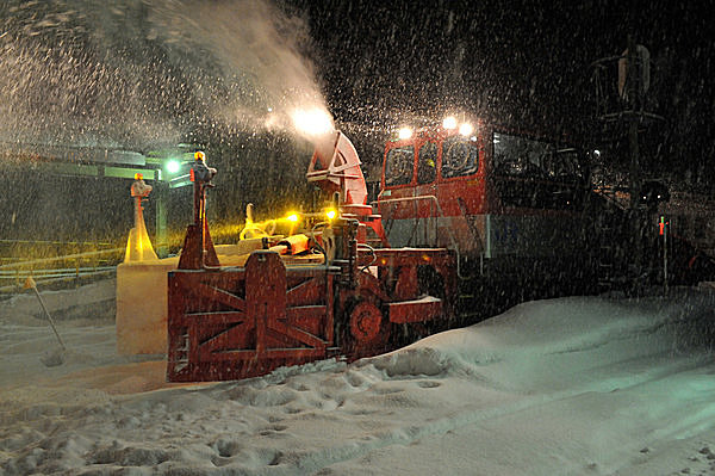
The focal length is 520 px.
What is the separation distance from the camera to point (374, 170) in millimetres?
15078

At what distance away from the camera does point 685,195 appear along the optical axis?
63.0ft

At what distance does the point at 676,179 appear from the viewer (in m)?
18.7

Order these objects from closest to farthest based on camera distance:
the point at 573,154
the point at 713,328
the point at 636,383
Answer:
the point at 636,383
the point at 713,328
the point at 573,154

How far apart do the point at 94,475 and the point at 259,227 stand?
6.53 m

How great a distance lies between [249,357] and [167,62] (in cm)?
582

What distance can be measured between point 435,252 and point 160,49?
17.6ft

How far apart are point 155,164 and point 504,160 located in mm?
14603

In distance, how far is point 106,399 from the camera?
4926 millimetres

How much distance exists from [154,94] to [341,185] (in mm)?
7601

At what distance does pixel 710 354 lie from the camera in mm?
6277

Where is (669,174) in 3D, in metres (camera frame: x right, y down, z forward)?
(11.01, -2.23, 18.30)

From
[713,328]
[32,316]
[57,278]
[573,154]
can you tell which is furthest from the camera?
[57,278]

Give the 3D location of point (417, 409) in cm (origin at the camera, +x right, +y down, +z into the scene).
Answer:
(49, 139, 420)

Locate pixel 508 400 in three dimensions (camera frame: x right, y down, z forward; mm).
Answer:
(1280, 1377, 4398)

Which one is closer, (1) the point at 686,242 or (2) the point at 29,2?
(2) the point at 29,2

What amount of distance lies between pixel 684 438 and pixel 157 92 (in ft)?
39.4

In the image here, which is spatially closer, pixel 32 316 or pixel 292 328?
pixel 292 328

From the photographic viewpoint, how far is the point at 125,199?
2384 centimetres

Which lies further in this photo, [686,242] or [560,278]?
[686,242]

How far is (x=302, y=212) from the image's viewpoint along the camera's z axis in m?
8.03

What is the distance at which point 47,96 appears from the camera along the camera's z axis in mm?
13477

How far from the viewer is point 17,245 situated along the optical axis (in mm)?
21844
